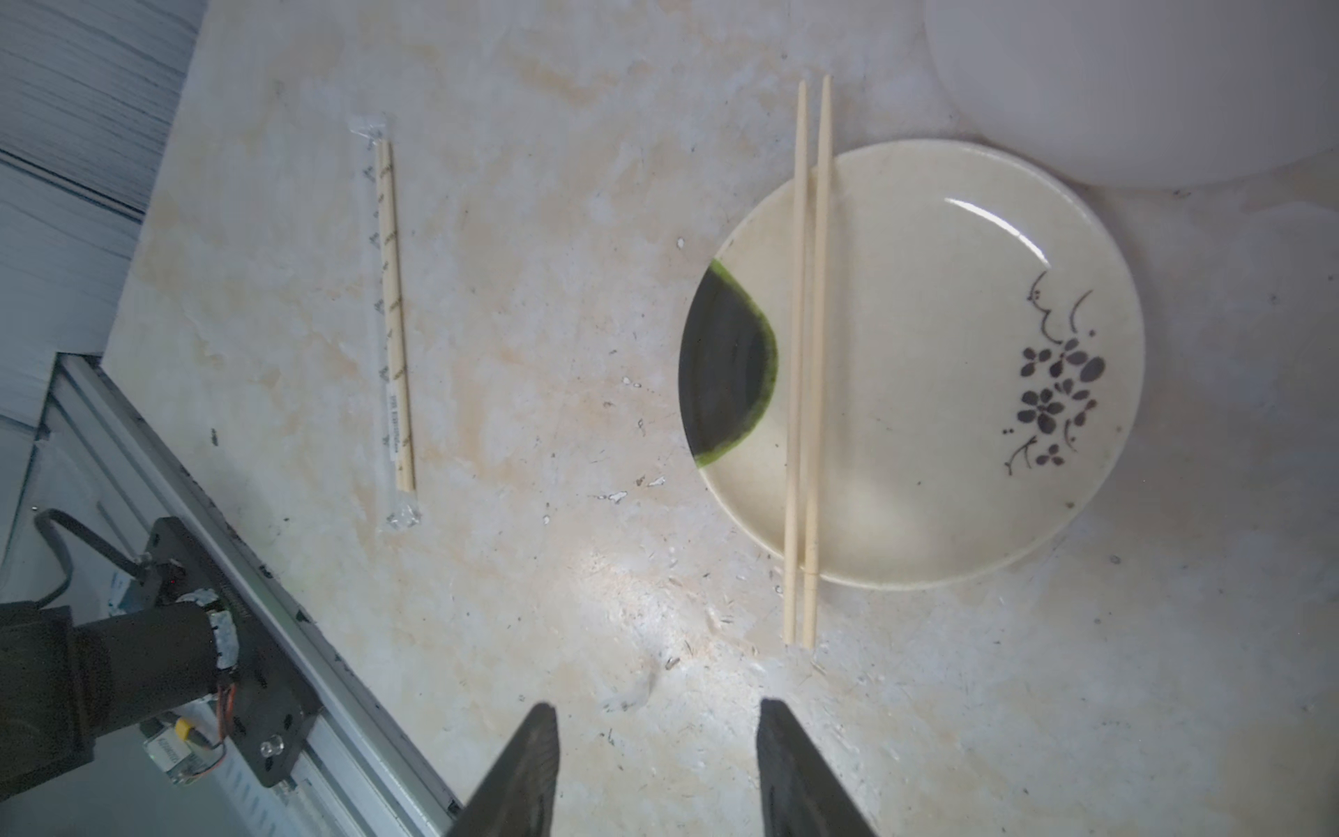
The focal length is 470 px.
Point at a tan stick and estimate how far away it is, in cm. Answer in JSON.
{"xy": [402, 443], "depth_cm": 27.1}
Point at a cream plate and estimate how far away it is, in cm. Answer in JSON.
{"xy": [983, 303], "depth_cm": 16.9}
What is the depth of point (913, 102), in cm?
18.0
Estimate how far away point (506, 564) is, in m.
0.25
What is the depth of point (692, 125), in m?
0.21
